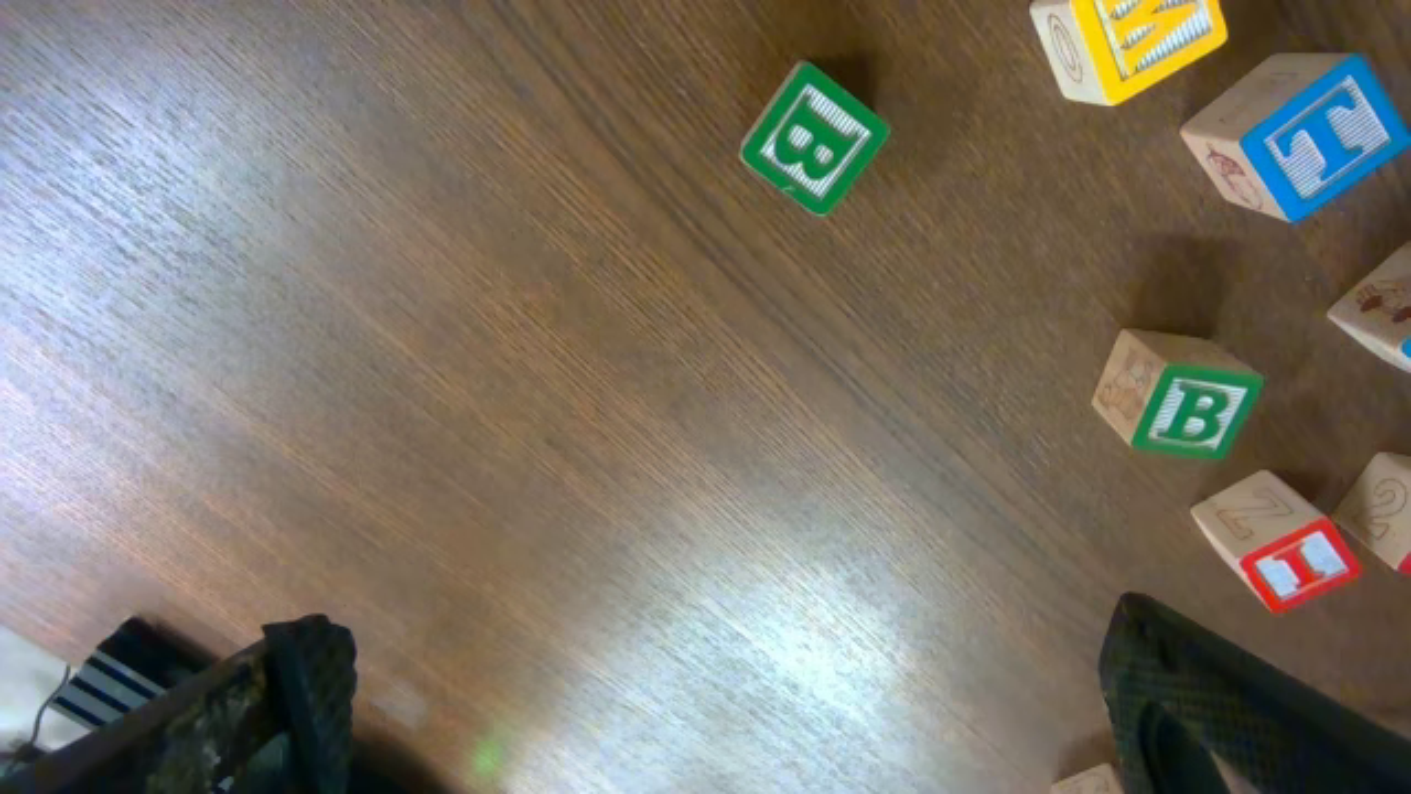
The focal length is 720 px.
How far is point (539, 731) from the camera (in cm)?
34.9
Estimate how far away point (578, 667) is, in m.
0.328
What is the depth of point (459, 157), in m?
0.231
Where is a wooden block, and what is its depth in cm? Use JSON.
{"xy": [1301, 131], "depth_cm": 18.1}
